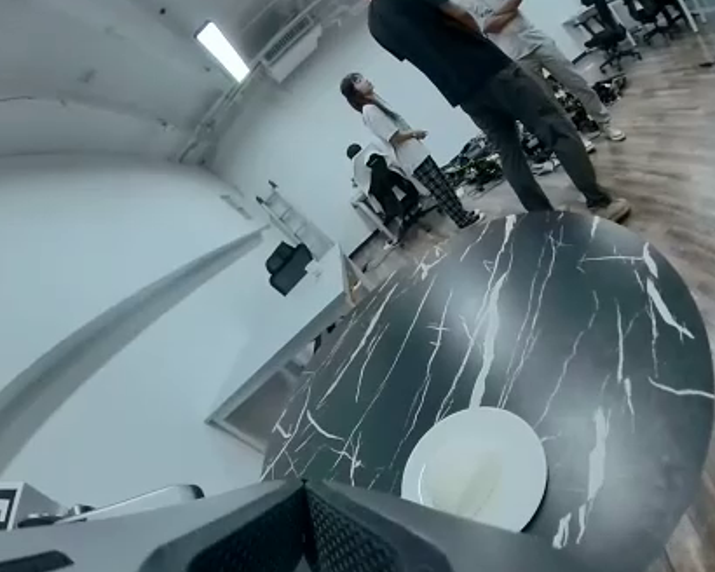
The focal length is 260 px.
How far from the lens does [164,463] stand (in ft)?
2.513

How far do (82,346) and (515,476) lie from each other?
1553 millimetres

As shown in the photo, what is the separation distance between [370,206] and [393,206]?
0.564 metres

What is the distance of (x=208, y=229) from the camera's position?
8.316 feet

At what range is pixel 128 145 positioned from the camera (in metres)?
2.283

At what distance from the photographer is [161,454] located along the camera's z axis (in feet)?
2.567

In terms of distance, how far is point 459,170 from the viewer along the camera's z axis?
11.243 ft

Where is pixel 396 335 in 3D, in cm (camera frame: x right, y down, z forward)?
(8.1, 9.9, 53.6)

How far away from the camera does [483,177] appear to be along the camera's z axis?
10.074 feet

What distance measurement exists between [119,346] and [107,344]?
6.7cm

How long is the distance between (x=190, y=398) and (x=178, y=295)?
83.6 cm

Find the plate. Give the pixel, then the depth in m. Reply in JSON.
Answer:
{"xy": [480, 471], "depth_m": 0.220}

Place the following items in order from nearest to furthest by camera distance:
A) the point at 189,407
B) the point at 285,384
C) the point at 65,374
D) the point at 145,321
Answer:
the point at 65,374 → the point at 189,407 → the point at 145,321 → the point at 285,384

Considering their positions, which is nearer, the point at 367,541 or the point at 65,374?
the point at 367,541

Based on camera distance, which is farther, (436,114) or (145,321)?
(436,114)

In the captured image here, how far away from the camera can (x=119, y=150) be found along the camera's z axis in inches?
86.64

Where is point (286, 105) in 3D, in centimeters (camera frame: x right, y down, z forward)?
(-99.5, -292.9, 391.6)

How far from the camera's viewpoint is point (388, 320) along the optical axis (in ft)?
2.007
